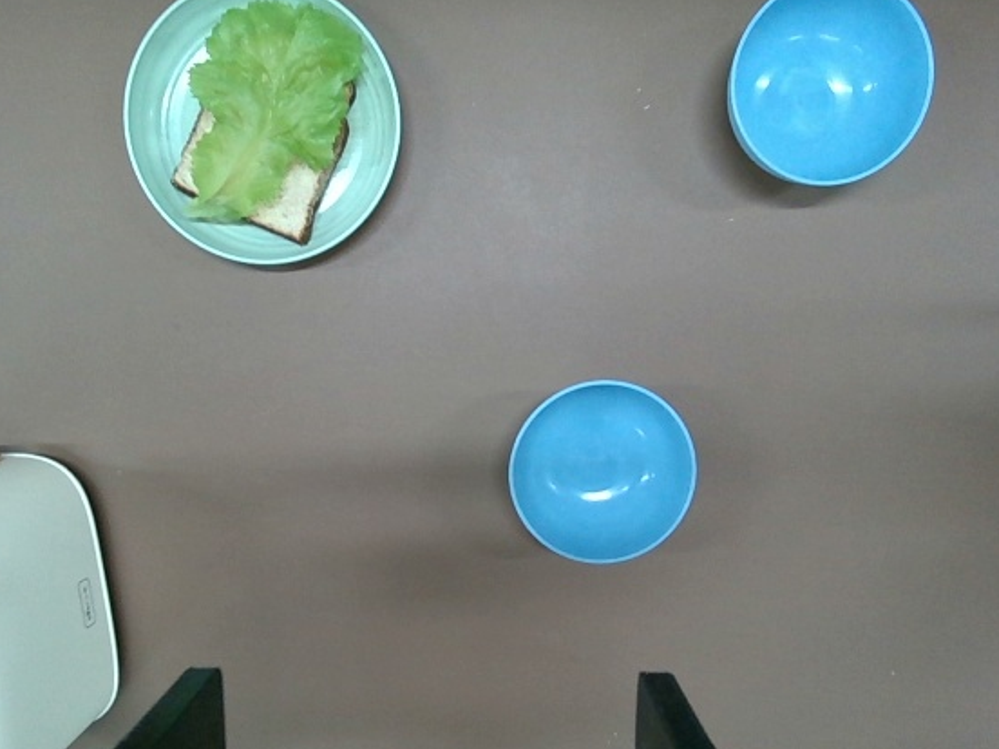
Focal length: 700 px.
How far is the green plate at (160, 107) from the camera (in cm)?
50.4
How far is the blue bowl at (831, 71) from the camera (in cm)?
45.7
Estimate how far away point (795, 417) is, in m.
0.54
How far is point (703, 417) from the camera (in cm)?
54.6
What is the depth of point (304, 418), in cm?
55.3
